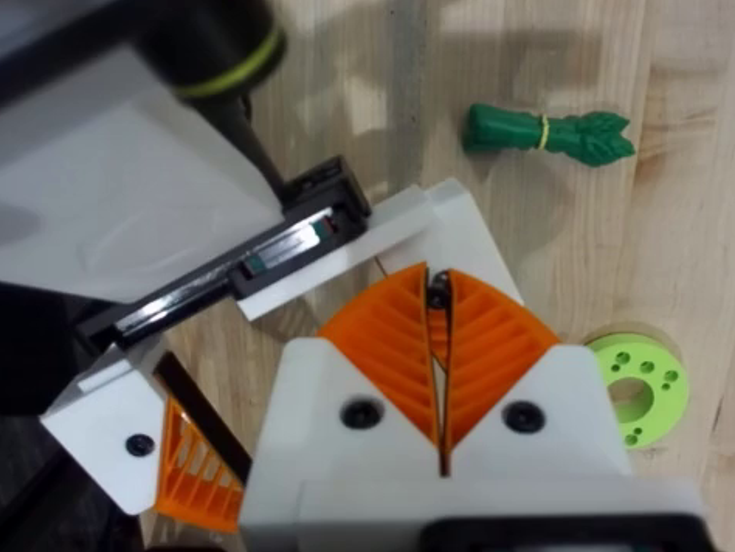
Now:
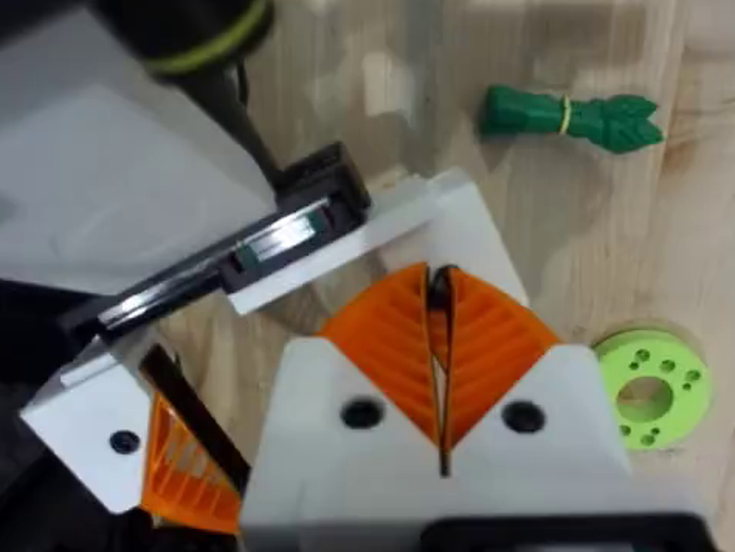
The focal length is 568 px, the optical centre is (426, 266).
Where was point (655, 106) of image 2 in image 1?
[626, 121]
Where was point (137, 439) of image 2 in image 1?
[151, 442]
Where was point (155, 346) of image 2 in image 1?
[168, 353]
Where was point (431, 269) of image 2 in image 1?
[430, 271]
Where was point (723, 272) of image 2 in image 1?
[695, 276]
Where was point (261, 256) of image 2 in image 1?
[269, 264]
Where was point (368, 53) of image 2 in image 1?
[354, 74]
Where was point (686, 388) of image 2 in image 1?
[665, 388]
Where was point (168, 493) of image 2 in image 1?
[181, 495]
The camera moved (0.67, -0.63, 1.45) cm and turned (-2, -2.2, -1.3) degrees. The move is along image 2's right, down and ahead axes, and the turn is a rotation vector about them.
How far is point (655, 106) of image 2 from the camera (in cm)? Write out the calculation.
Same point in image 1: (626, 121)
Lens distortion: small
With the camera's turn undone = (626, 121) rotated by (2, 2.2, 1.3) degrees = (656, 102)
Disparity in y = 102 - 106 = -4 px, too small to triangulate
Estimated depth: about 32.3 cm
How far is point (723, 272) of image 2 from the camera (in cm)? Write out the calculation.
Same point in image 1: (695, 276)
Lens distortion: small
With the camera's turn undone = (695, 276) rotated by (2, 2.2, 1.3) degrees = (722, 263)
Disparity in y = 263 - 272 = -9 px, too small to triangulate
Estimated depth: about 36.9 cm
